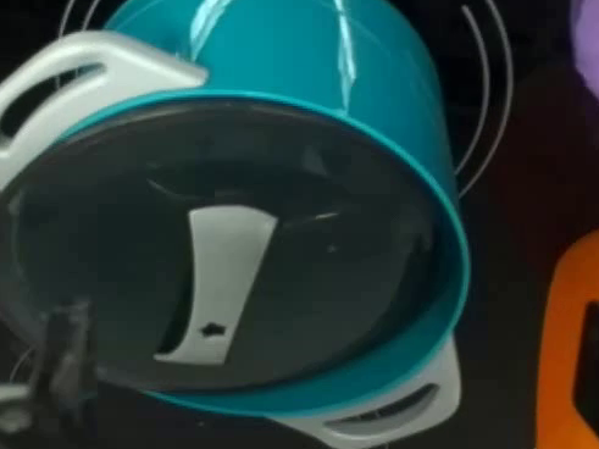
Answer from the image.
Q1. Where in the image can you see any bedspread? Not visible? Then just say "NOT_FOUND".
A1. NOT_FOUND

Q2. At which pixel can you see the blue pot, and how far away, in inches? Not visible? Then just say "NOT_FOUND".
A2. (314, 35), 8 inches

